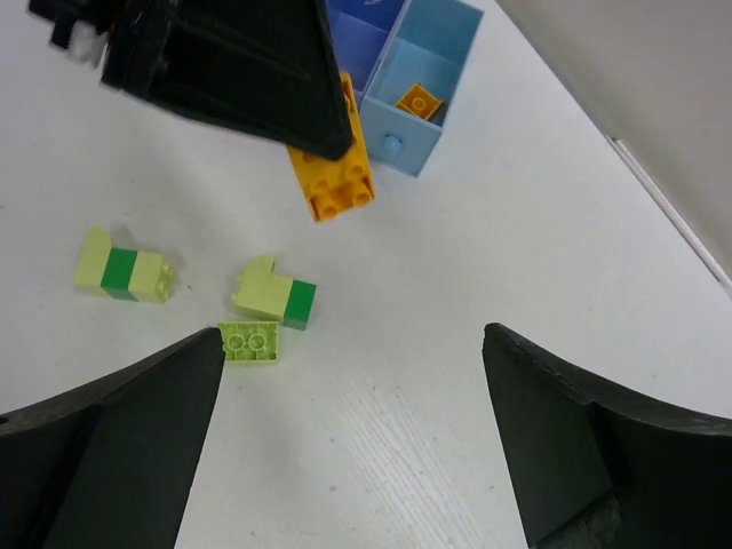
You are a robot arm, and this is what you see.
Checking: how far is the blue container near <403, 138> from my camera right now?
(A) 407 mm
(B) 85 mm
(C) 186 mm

(A) 407 mm

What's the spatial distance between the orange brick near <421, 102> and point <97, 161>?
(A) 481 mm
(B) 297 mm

(B) 297 mm

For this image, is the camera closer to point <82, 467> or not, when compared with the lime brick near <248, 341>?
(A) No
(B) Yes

(B) Yes

